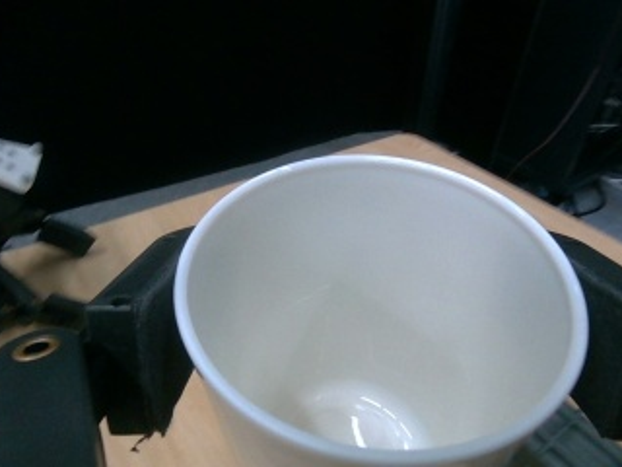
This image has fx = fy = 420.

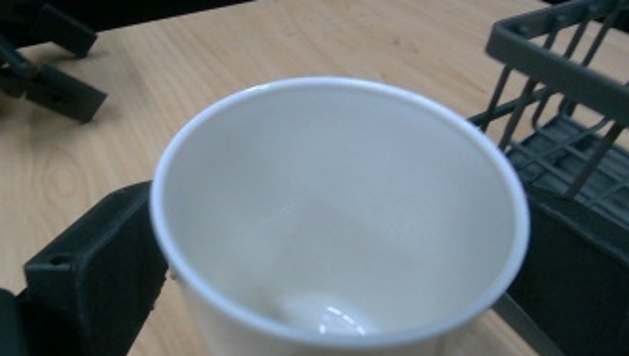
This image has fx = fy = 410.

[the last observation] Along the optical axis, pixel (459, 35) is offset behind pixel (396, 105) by 271 millimetres.
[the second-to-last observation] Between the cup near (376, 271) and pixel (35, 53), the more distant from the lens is pixel (35, 53).
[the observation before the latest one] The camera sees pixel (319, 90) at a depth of 1162 millimetres.
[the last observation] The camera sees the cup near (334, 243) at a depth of 124 millimetres.
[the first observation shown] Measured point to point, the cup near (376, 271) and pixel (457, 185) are 35 millimetres apart.
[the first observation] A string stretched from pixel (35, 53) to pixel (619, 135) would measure 1790 millimetres.
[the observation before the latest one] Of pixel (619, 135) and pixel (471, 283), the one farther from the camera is pixel (619, 135).
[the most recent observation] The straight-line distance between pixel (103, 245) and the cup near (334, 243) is 72 millimetres.
